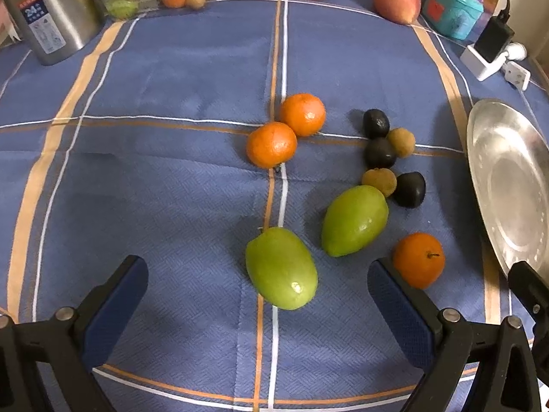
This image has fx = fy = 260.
Side to side, the width of the green fruit at (280,266) is about 38 millimeters.
Depth-wise, of the teal box at (452,11) and the green fruit at (280,266), the nearer is the green fruit.
